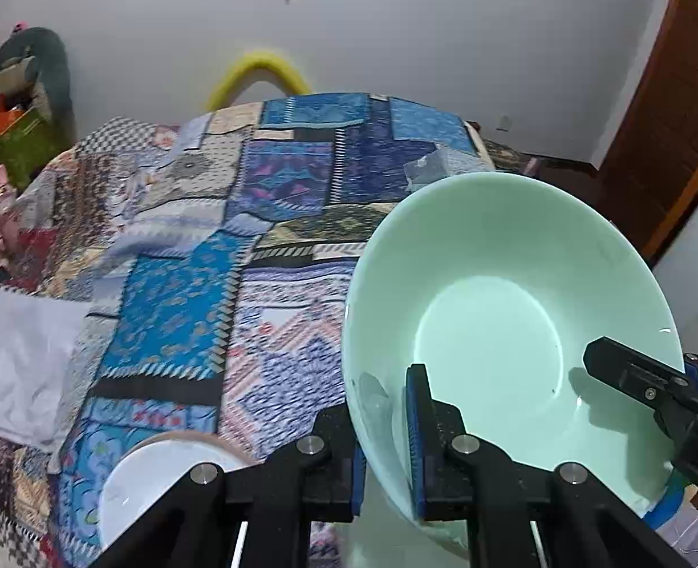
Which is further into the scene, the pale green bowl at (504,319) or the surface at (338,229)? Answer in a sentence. From the camera's viewpoint, the farther of the pale green bowl at (504,319) and the surface at (338,229) is the surface at (338,229).
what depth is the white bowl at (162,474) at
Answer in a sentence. Along the camera's viewing axis, the white bowl at (162,474) is 21.3 cm out.
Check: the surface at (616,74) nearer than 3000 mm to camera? Yes
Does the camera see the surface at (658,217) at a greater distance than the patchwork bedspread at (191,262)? Yes
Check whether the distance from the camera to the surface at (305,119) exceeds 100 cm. No
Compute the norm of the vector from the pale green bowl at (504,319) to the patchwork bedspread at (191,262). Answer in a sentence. The patchwork bedspread at (191,262) lies at a distance from the pale green bowl at (504,319) of about 40.5 cm.
